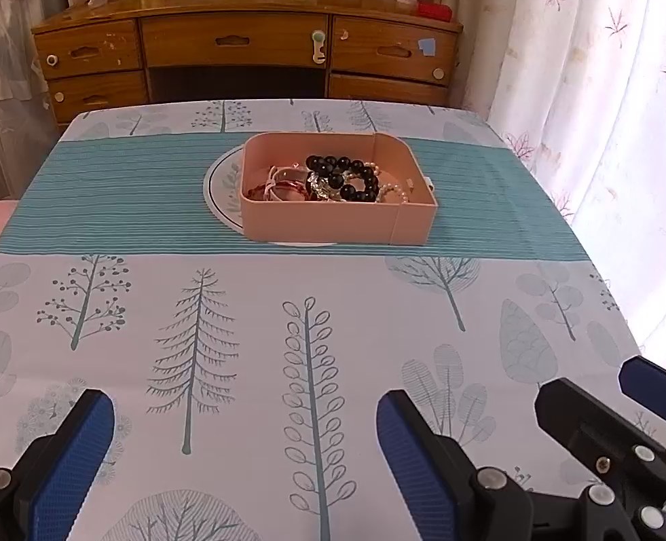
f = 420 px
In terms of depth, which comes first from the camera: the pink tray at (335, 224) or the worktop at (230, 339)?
the worktop
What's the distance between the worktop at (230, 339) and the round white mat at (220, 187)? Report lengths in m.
0.197 metres
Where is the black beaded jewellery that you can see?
In the pink tray
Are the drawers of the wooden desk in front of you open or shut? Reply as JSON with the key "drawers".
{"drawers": "shut"}
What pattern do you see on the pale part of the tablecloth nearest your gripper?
It is printed with grey-green drawings of trees and leafy plants.
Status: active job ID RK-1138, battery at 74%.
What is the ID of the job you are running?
RK-1138
